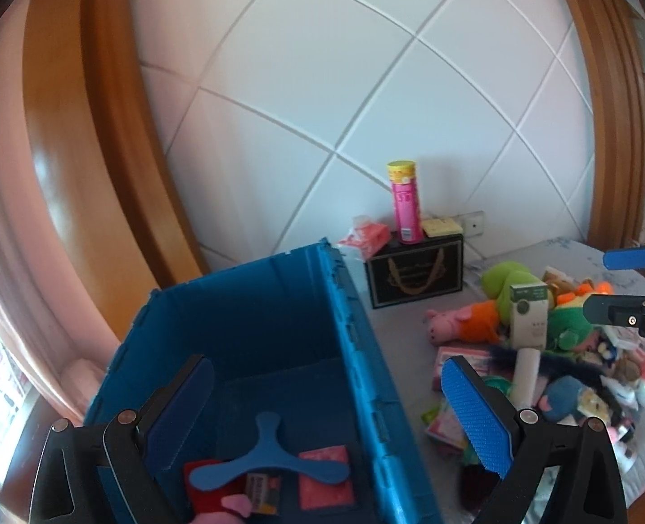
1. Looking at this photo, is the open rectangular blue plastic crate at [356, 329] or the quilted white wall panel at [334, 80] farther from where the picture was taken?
I'd go with the quilted white wall panel.
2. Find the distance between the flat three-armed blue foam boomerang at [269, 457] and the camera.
It's roughly 38.9 centimeters from the lens.
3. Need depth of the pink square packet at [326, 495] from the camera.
I'd say 32.4 centimeters.
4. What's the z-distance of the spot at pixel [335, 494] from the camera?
Approximately 32.2 centimeters.
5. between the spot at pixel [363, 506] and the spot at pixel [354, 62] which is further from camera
The spot at pixel [354, 62].
